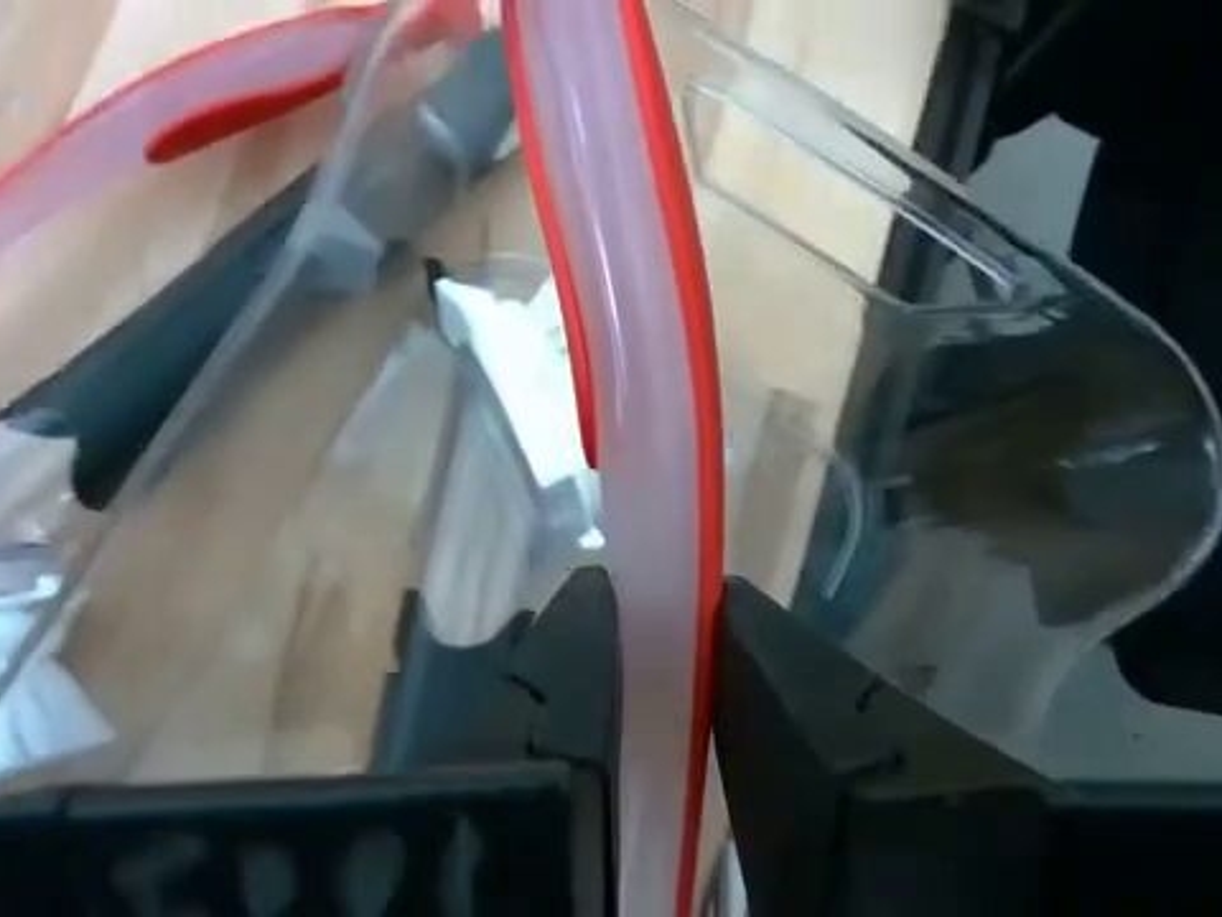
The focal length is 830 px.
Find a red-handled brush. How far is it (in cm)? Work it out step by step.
Location: (630, 304)
Endpoints: (591, 459), (722, 443)
Apparent size = √((722 − 591)² + (459 − 443)²) = 132 px
Actual size ≈ 1.6 cm
Distance from the camera = focal length × actual size ÷ apparent size = 830 × 1.6 ÷ 132 = 10.1 cm
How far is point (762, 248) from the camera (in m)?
0.282
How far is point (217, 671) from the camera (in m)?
0.236
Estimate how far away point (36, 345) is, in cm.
24.0
